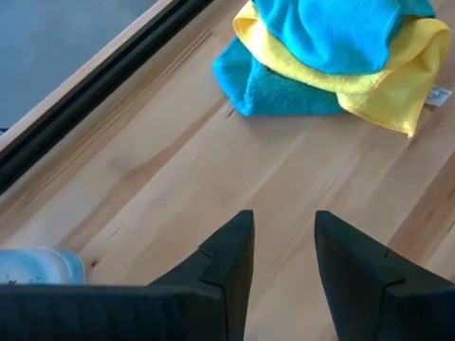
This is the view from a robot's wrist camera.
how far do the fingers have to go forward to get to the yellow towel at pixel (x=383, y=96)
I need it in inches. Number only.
8.8

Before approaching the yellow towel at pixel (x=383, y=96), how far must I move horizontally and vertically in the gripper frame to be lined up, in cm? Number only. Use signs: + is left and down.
(-11.5, -2.3)

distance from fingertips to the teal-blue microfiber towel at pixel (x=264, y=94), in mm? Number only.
217

